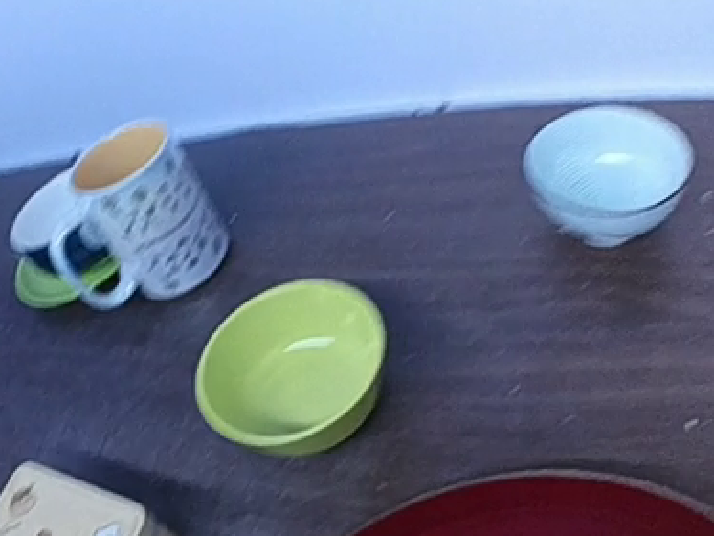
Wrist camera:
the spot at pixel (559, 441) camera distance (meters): 0.34
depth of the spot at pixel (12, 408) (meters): 0.47
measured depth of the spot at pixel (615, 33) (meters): 0.52
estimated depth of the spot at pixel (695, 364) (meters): 0.35
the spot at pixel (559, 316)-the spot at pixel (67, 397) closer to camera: spot at pixel (559, 316)
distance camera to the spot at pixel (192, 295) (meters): 0.51
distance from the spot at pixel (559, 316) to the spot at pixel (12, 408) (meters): 0.43
